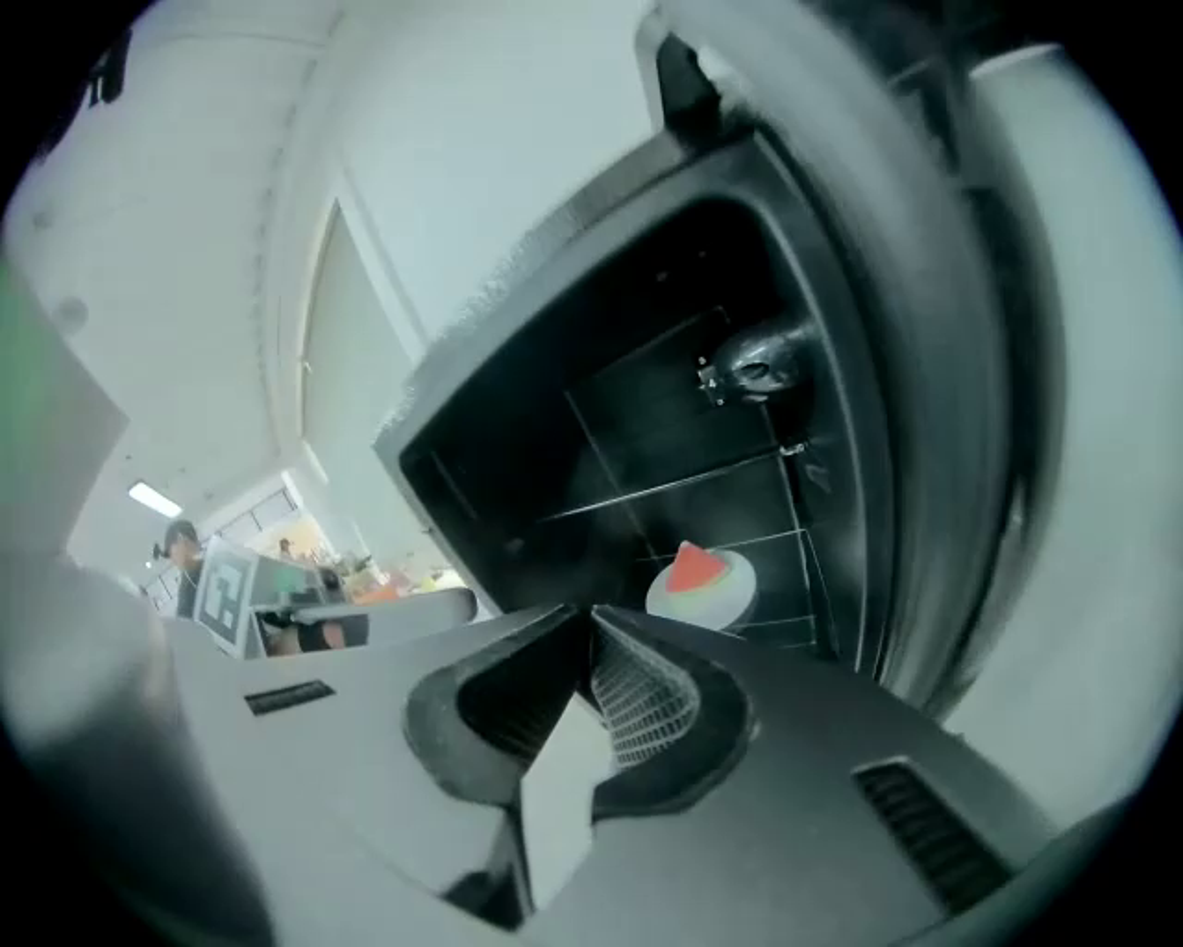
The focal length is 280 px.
From this photo, how wide is the red watermelon wedge at 695,570?
Answer: It measures about 0.060 meters.
the depth at the red watermelon wedge at 695,570?
Answer: The camera is 0.352 meters from the red watermelon wedge at 695,570.
